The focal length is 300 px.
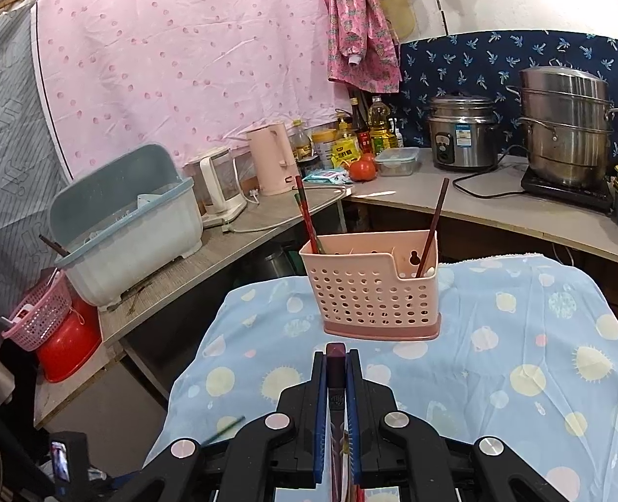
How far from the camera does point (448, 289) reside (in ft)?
1.53

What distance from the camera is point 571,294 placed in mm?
352

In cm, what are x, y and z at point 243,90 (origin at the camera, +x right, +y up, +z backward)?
(-25.2, 60.0, -100.9)

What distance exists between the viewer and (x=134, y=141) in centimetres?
79.3

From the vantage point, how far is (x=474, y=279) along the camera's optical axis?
45.8 cm

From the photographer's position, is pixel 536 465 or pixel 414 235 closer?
pixel 536 465

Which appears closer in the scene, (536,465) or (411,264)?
(536,465)

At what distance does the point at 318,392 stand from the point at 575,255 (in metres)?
0.75

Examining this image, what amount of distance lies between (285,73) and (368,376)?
1.18 meters

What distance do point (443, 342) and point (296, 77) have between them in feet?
3.92

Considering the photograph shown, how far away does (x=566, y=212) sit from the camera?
0.56 meters

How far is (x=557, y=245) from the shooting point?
53.8cm

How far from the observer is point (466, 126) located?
82.6 cm

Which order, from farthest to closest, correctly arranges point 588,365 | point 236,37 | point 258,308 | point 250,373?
point 236,37, point 258,308, point 250,373, point 588,365

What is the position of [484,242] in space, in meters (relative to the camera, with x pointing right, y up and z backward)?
(0.473, 0.034, -0.736)

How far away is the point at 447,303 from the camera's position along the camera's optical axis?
45.1 cm

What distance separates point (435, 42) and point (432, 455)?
137.0 cm

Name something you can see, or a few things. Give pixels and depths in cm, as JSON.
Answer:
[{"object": "pink perforated holder", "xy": [375, 291], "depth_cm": 40.2}, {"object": "dark purple-brown utensil handle", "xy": [337, 374], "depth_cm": 11.0}]
